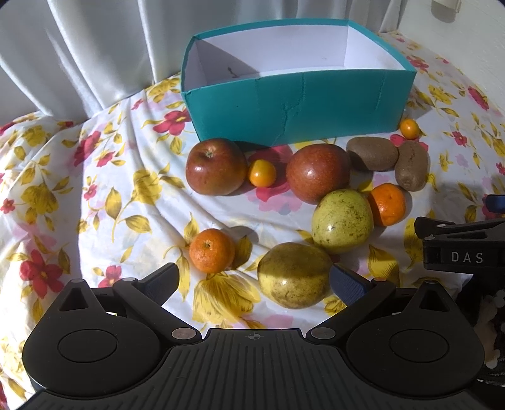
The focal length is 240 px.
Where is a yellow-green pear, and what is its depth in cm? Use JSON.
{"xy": [294, 274], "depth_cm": 16.8}
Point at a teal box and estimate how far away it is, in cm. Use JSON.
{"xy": [297, 104], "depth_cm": 23.7}
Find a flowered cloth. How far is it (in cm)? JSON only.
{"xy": [95, 202], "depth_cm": 29.5}
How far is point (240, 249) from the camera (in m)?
0.23
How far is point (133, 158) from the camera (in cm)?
31.4
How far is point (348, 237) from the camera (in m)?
0.18
